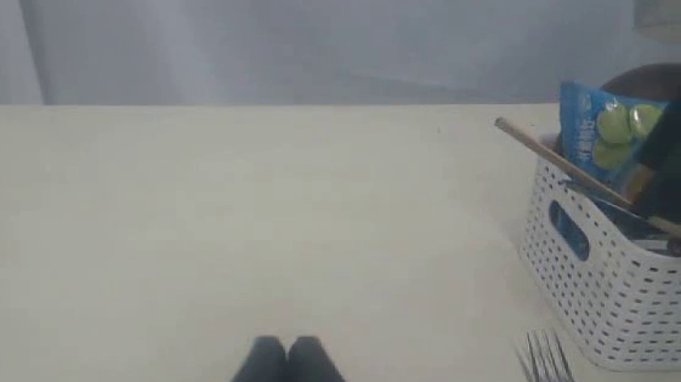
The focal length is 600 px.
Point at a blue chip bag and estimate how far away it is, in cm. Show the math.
Position in the image: (603, 125)
Edges: (581, 169), (614, 94)
Span in the image = √((614 - 581)² + (169 - 94)²) = 82 px
Physical span ≈ 5.1 cm
Depth = focal length · physical span / span in the image = 600 · 5.1 / 82 = 37.3 cm
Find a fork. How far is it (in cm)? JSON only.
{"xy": [544, 363], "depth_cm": 36.5}
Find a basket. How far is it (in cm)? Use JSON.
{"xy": [614, 295], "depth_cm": 33.5}
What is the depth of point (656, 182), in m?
0.306
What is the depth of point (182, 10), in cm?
72.3
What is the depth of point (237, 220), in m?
0.483
